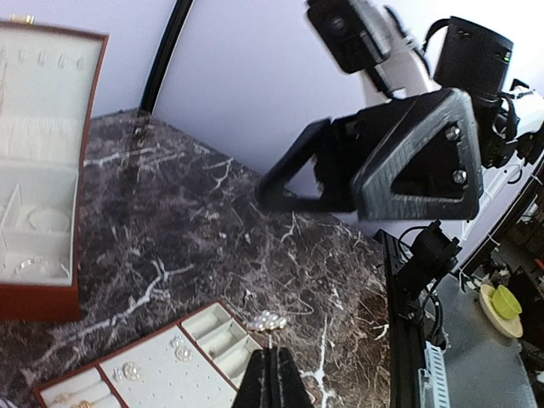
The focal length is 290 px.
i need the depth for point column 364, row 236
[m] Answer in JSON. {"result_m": 0.641}
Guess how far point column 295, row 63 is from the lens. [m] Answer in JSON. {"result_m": 0.623}
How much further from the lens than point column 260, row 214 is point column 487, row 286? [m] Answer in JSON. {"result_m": 0.136}
